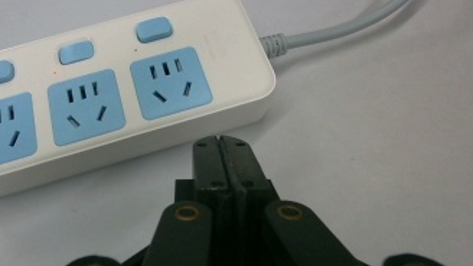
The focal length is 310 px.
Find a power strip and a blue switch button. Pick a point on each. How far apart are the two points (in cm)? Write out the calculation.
Power strip: pixel (64, 104), depth ≈ 15.1 cm
Blue switch button: pixel (153, 29), depth ≈ 16.2 cm
Difference in the image plane ≈ 5.8 cm
Depth difference = 16.2 - 15.1 = 1.1 cm
Total distance = √(difference in the image plane² + depth difference²) = √(5.8² + 1.1²) = 5.9 cm
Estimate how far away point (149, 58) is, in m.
0.158
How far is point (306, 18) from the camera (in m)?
0.206
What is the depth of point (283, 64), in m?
0.191
